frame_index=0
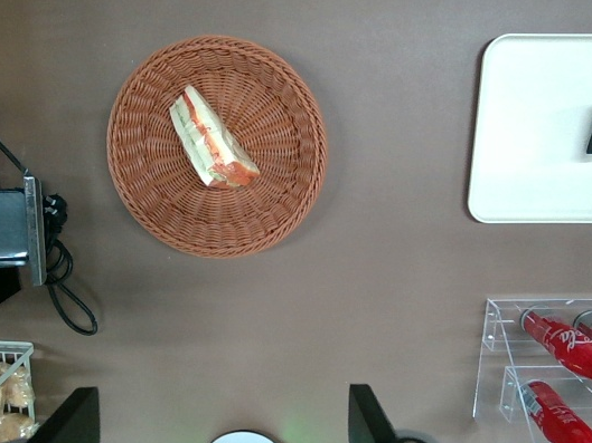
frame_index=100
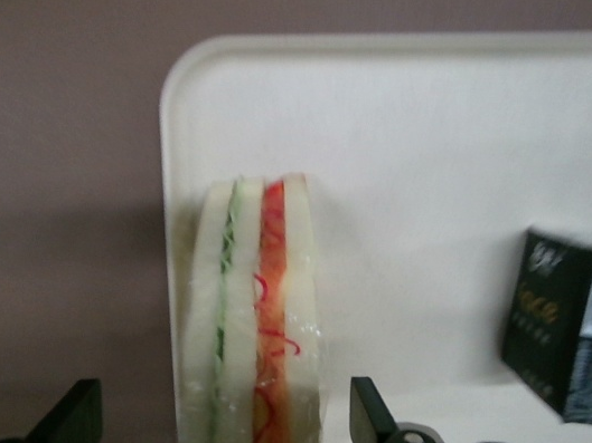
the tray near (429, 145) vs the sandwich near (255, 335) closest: the sandwich
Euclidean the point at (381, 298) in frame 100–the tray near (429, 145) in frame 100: 8.2cm
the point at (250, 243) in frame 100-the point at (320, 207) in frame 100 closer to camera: the point at (250, 243) in frame 100
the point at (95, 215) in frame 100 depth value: 22.0cm
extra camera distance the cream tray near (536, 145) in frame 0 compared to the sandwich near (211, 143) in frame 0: 11.9cm
